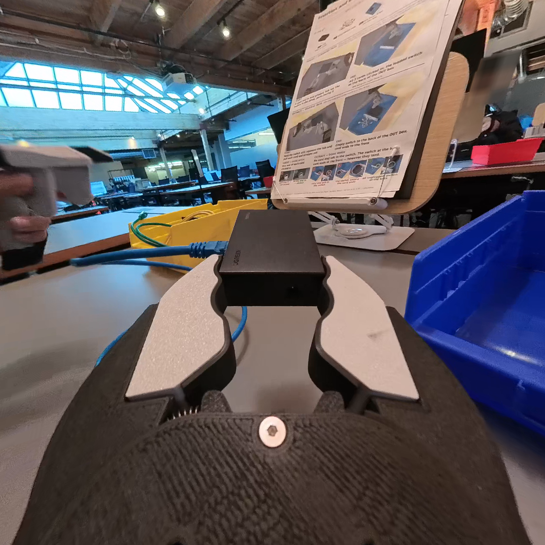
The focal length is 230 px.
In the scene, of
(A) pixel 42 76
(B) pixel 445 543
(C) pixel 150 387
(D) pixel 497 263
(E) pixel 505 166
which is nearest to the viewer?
(B) pixel 445 543

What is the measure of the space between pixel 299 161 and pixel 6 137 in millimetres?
7652

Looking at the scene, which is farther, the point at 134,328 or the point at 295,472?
the point at 134,328

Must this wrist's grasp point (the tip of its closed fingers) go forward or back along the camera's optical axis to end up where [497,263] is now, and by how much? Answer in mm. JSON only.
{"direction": "forward", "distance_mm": 121}

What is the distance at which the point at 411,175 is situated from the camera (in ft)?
1.135

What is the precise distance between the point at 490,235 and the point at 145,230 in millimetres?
646

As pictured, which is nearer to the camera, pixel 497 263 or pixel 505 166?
pixel 497 263

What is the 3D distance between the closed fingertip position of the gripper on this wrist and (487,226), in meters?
0.231

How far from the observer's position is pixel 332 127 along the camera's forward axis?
44.8cm

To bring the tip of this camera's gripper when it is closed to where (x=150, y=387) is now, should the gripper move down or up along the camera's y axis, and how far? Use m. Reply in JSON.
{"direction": "down", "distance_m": 0.039}

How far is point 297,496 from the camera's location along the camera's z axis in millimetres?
41

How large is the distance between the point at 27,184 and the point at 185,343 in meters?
0.241

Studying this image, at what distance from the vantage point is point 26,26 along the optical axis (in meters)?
3.390

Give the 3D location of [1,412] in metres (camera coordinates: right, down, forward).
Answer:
(-0.256, 0.132, 0.216)

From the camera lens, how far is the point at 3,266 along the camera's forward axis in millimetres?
236

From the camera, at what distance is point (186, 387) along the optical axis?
0.206 feet

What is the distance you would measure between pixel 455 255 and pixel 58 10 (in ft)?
20.009

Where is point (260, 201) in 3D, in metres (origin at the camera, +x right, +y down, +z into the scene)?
(-0.033, -0.192, 0.619)

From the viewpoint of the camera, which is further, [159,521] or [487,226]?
[487,226]

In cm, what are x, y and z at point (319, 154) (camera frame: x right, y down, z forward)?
(9.5, -23.9, 46.4)

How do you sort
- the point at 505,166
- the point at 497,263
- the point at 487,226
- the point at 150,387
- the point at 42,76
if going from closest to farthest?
1. the point at 150,387
2. the point at 487,226
3. the point at 497,263
4. the point at 505,166
5. the point at 42,76

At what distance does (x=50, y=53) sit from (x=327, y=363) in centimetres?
622.9

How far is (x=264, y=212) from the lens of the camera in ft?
0.539

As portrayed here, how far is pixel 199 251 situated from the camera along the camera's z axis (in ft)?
0.490

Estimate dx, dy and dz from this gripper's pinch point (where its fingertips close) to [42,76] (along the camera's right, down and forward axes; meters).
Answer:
(-4.606, -3.921, 4.439)

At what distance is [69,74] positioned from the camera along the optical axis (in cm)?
483.0

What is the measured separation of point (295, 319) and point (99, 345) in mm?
252
